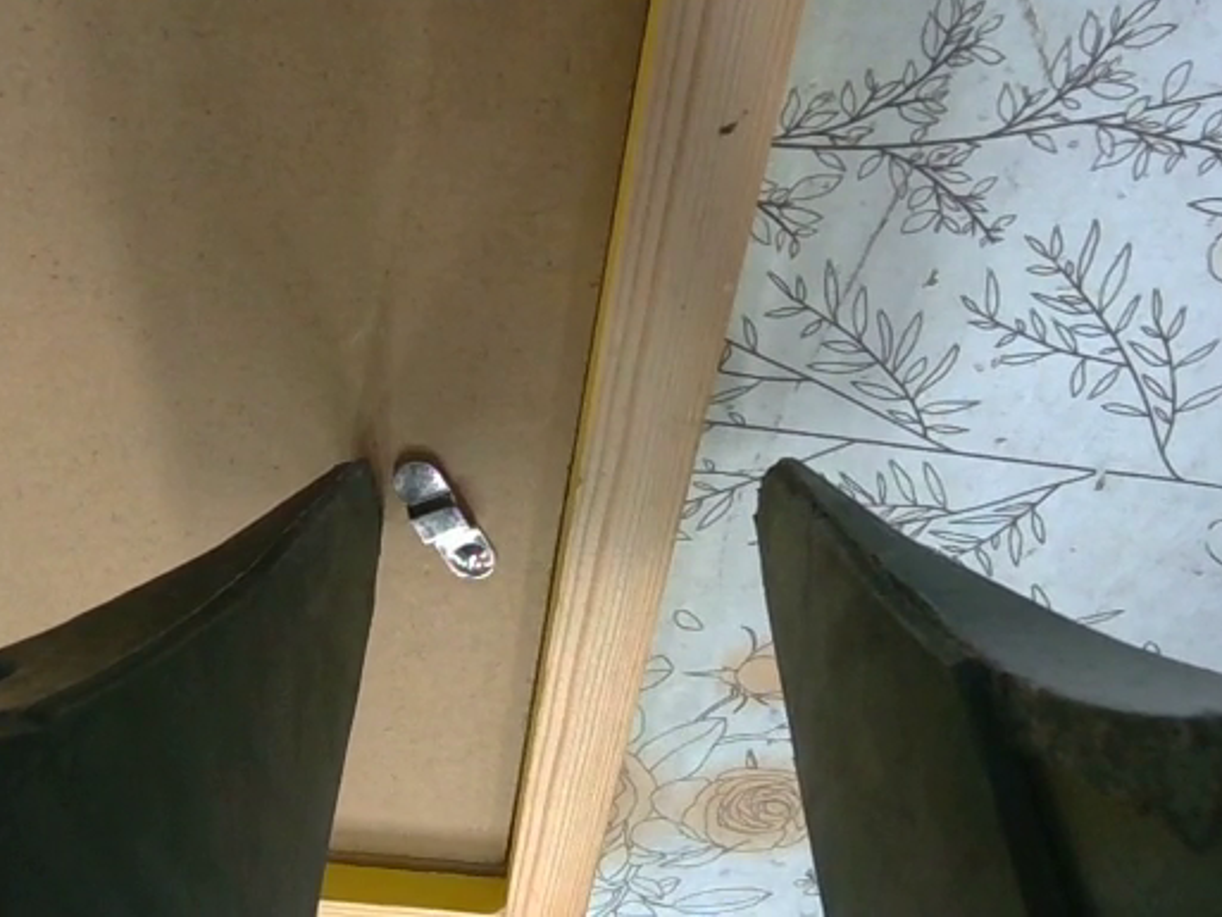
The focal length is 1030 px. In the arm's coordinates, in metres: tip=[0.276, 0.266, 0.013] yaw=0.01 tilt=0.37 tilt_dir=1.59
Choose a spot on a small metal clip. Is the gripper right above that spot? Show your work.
Small metal clip: pixel (439, 522)
Spot straight below the gripper: (566, 473)
Offset right in the picture ≈ -0.019 m
Offset up in the picture ≈ -0.010 m
Picture right, in the arm's axes = (cos(yaw), sin(yaw)) = (cos(0.01), sin(0.01)) = (1.000, 0.010)
Picture up, in the arm's axes = (-sin(yaw), cos(yaw)) = (-0.010, 1.000)
Move = offset right × picture right + offset up × picture up = -0.019 × (1.000, 0.010) + (-0.010) × (-0.010, 1.000) = (-0.019, -0.010) m
Target = tip + move = (0.276, 0.266) + (-0.019, -0.010) = (0.257, 0.256) m
Distance to move = √((-0.019)² + (-0.010)²) = 0.021 m
Lined up (within 0.02 m)? 0.021 ≥ 0.02, so no
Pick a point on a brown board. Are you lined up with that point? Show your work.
Brown board: pixel (96, 82)
Spot straight below the gripper: (566, 473)
Offset right in the picture ≈ -0.056 m
Offset up in the picture ≈ 0.059 m
Picture right, in the arm's axes = (cos(yaw), sin(yaw)) = (cos(0.01), sin(0.01)) = (1.000, 0.010)
Picture up, in the arm's axes = (-sin(yaw), cos(yaw)) = (-0.010, 1.000)
Move = offset right × picture right + offset up × picture up = -0.056 × (1.000, 0.010) + 0.059 × (-0.010, 1.000) = (-0.057, 0.058) m
Target = tip + move = (0.276, 0.266) + (-0.057, 0.058) = (0.219, 0.324) m
Distance to move = √((-0.057)² + 0.058²) = 0.081 m
Lined up (within 0.02 m)? 0.081 ≥ 0.02, so no
